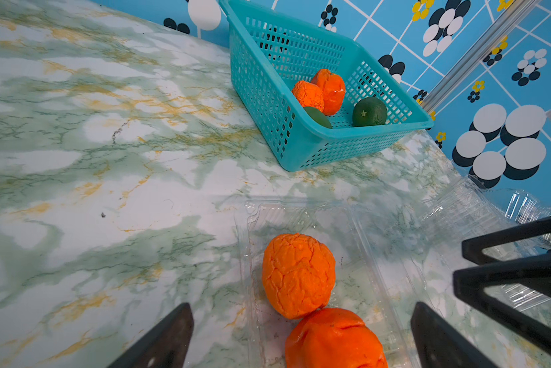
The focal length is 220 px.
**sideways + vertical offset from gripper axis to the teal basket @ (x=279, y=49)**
3.5 cm to the left, 11.5 cm up

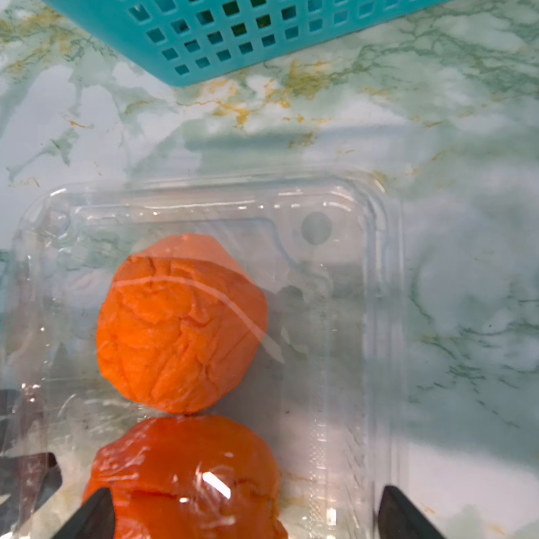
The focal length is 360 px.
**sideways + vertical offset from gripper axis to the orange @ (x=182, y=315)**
1.9 cm to the left, 2.7 cm up

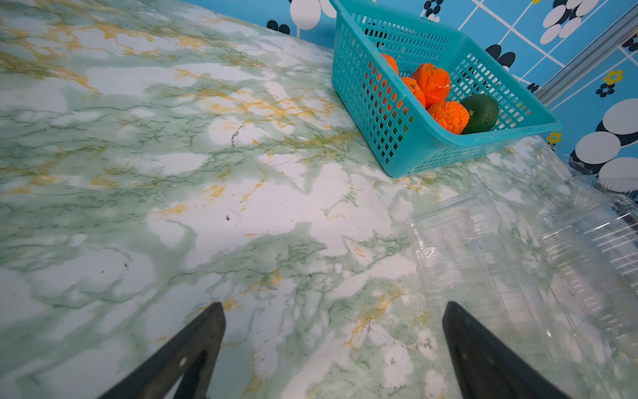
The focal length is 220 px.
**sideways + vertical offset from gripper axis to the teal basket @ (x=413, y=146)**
9.0 cm to the right, 1.6 cm up

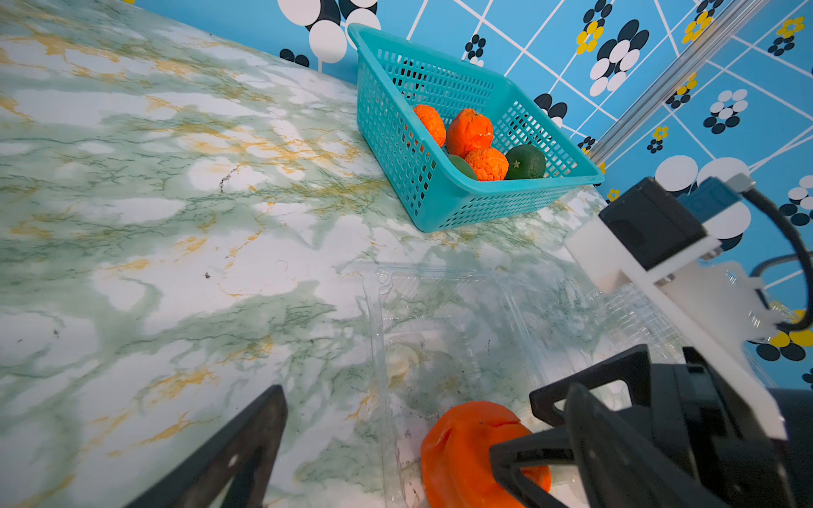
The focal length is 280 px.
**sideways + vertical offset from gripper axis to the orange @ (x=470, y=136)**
7.6 cm to the right, 2.2 cm up

